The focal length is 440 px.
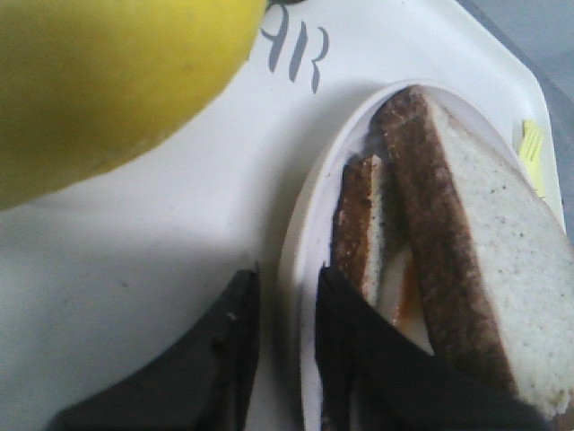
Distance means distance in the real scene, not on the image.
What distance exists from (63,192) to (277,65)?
0.307ft

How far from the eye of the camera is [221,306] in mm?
96

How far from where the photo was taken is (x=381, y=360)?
7.2 cm

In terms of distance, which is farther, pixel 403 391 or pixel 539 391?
pixel 539 391

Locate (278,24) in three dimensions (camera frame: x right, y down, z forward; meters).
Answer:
(-0.004, -0.067, 0.173)

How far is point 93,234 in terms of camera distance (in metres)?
0.112

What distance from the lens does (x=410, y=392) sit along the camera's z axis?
0.063m

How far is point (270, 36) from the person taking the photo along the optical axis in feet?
0.555

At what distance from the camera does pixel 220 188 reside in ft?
0.466

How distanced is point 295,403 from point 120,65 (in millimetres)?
100

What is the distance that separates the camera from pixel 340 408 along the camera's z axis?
87 millimetres

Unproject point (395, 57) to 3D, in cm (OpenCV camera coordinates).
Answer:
(5.7, -7.2, 23.3)

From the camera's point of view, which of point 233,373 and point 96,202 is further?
point 96,202

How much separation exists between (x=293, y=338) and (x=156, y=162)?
6.3 cm

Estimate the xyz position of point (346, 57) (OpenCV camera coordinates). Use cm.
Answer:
(2.7, -6.4, 20.2)

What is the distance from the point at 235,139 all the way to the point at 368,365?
97mm

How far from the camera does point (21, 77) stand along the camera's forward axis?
0.201 feet

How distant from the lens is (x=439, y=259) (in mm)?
129

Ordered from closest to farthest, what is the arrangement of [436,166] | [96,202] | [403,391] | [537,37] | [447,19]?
1. [403,391]
2. [96,202]
3. [436,166]
4. [447,19]
5. [537,37]

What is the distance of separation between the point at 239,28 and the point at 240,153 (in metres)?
0.070

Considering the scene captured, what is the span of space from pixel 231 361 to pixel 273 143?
0.095 metres

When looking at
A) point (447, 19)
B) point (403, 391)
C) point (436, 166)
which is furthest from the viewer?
point (447, 19)

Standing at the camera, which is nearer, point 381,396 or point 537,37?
point 381,396
